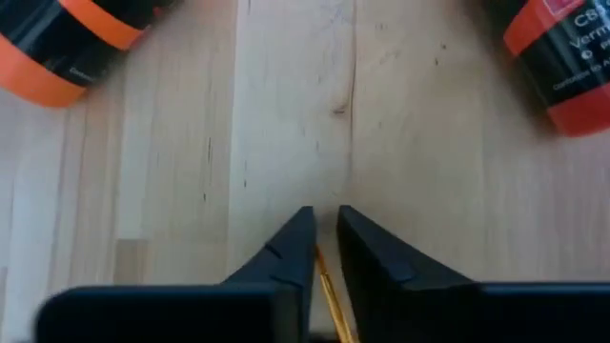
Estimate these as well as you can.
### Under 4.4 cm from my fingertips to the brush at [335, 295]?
Yes

